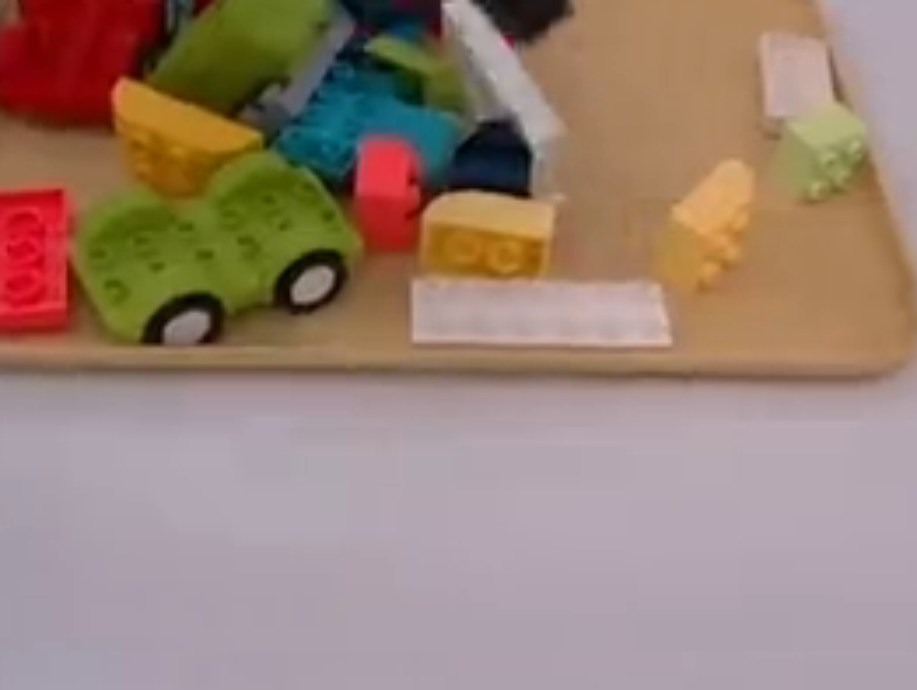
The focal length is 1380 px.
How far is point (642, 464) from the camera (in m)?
0.487
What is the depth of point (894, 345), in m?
0.542
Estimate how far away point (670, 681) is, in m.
0.429
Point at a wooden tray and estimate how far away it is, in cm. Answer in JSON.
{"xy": [652, 71], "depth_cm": 63.9}
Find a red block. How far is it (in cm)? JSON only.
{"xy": [22, 225], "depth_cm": 50.0}
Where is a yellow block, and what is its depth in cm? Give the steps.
Position in the image: (491, 236)
Opposite edges: (421, 231), (550, 239)
Size in the image = √((550 - 421)² + (239 - 231)²) = 129 px
Physical size ≈ 4.8 cm
Distance from the camera = focal length × physical size / size in the image = 1380 × 4.8 / 129 = 51.3 cm
